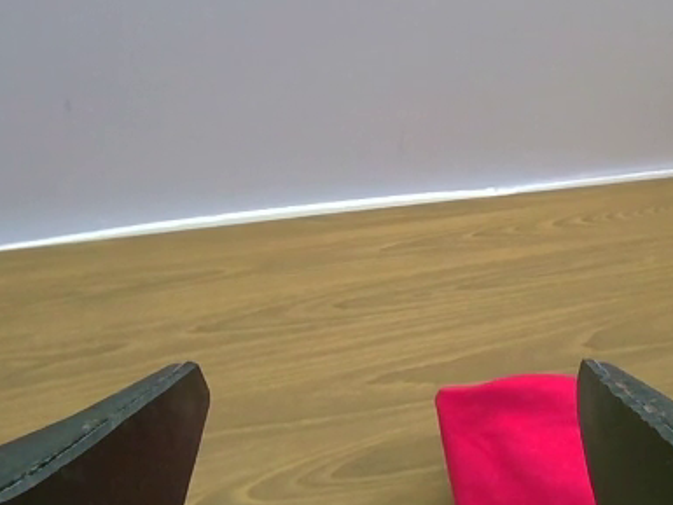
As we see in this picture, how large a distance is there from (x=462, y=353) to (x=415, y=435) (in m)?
0.09

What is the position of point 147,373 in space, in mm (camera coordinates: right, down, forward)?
(-144, 93, 539)

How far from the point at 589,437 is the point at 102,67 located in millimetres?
560

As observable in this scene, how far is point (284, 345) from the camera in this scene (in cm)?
56.2

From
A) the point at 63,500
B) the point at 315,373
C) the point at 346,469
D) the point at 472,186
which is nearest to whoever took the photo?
the point at 63,500

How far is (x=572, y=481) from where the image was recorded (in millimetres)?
347

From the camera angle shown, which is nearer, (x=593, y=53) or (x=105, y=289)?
(x=105, y=289)

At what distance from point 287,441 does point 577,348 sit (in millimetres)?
255

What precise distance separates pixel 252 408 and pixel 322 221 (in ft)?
0.80

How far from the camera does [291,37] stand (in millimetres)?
619

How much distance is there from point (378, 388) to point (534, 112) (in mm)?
366

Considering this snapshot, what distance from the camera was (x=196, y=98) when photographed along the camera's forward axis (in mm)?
635

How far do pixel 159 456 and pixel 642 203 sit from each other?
71.8cm

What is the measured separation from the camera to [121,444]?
11.2 centimetres

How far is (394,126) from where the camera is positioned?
69.3 cm

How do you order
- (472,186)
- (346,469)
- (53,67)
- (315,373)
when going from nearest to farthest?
(346,469), (315,373), (53,67), (472,186)

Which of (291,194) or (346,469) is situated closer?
(346,469)

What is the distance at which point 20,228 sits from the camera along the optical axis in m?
0.67

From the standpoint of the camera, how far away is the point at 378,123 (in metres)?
0.69

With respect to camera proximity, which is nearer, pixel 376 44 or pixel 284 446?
pixel 284 446

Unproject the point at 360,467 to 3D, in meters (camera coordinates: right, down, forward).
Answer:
(0.017, 0.149, 0.468)

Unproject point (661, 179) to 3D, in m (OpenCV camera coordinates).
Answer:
(0.384, -0.088, 0.776)

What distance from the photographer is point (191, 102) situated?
0.64m
